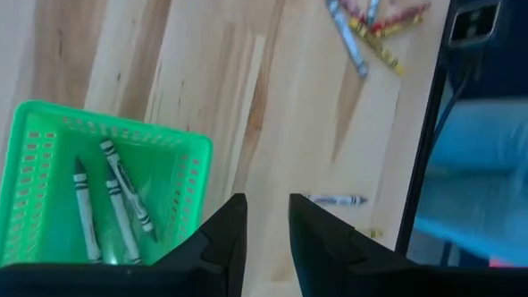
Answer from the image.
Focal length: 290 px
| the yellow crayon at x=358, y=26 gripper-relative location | 109 mm right / 82 mm up / 233 mm forward. |
